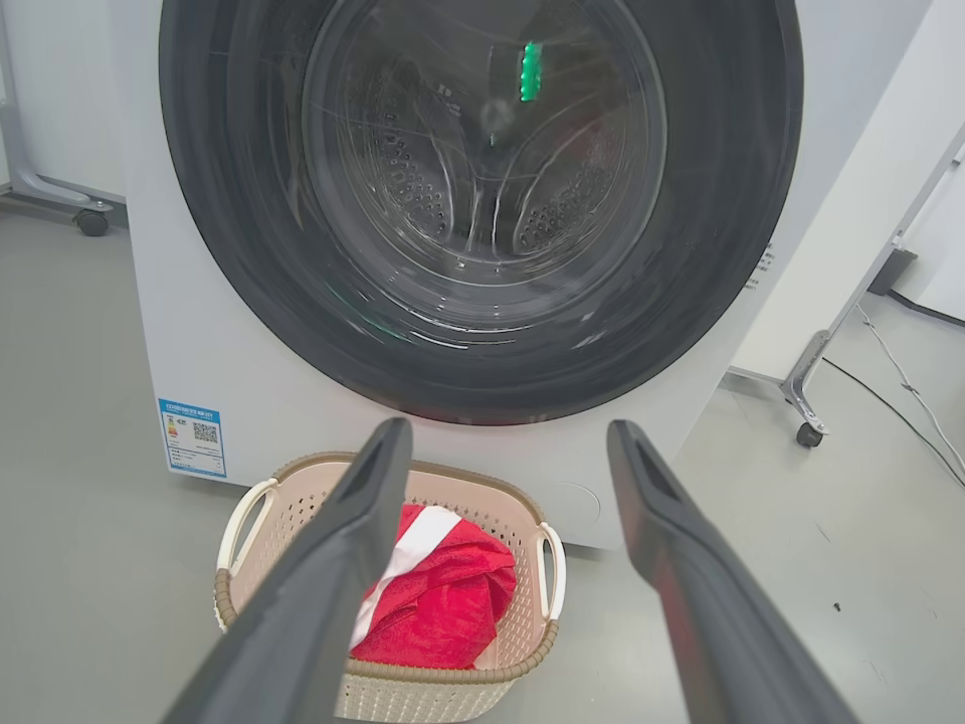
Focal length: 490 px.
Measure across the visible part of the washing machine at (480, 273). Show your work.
Real span ≈ 55.5 cm
Edge pixels: (137, 273), (750, 273)
Span in pixels = 750 - 137 = 613 px
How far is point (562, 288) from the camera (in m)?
0.470
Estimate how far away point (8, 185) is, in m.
0.905
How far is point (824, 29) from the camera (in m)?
0.344
